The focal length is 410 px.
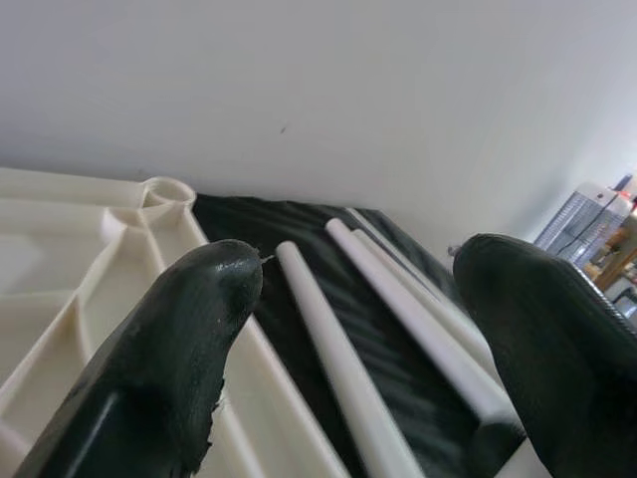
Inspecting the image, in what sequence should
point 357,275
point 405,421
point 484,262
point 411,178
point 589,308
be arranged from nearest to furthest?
point 589,308
point 484,262
point 405,421
point 357,275
point 411,178

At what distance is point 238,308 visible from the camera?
0.087m

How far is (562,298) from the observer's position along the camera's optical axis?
0.222 ft

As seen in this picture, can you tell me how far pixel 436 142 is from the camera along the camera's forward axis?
893mm

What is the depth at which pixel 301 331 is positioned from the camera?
478 millimetres

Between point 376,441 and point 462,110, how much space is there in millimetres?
731

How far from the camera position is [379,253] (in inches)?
26.91

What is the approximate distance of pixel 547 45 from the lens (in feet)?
2.865

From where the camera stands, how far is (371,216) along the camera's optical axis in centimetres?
89.2

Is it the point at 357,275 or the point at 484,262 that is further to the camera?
the point at 357,275

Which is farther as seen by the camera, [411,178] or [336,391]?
[411,178]

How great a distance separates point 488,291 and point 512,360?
0.015 m

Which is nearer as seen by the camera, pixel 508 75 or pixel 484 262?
pixel 484 262

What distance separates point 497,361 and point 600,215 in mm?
1386

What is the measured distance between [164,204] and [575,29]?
0.947m

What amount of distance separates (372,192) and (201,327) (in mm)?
840

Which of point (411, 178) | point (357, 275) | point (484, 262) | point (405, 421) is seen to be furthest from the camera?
point (411, 178)

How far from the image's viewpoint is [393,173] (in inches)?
34.90

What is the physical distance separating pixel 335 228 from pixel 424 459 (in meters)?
0.426

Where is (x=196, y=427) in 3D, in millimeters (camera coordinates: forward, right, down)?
(69, -21, 33)

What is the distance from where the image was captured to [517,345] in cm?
7.7

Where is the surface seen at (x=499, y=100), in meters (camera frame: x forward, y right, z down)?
(0.899, 0.397, -0.307)

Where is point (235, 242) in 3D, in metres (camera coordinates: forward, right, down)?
(0.096, -0.020, 0.001)
